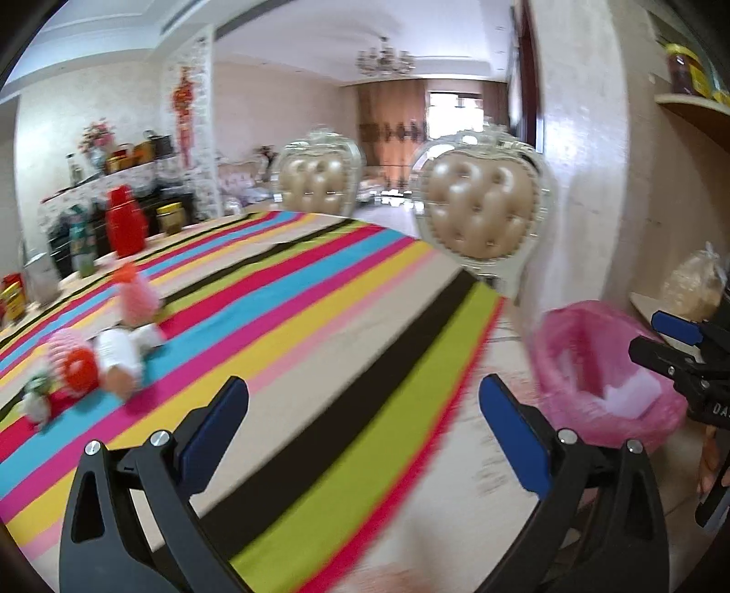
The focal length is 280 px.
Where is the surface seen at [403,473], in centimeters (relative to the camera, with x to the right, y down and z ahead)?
(2.7, 12.2, 17.0)

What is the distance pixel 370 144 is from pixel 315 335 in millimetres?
5785

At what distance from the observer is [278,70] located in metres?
3.089

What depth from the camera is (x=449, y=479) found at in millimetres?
162

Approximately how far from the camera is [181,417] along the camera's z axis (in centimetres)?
20.4

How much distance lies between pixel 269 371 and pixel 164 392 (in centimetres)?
12.3

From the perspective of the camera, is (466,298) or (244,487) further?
(466,298)

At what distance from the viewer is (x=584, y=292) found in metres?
0.482

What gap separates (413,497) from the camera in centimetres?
15.2

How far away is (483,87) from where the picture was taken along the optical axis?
3596 millimetres

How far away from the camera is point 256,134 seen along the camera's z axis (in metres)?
3.207

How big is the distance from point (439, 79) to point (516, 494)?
5.843 metres

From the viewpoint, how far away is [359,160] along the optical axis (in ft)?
3.807

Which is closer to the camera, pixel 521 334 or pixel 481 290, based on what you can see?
pixel 521 334

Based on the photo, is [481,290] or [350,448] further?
[481,290]

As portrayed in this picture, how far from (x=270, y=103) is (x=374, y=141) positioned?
2.443 meters

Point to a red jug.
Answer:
[126,224]

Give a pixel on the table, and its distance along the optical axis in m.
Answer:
[320, 347], 0.299 m

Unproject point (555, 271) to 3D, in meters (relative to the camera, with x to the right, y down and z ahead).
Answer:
(0.619, -0.095, 0.759)
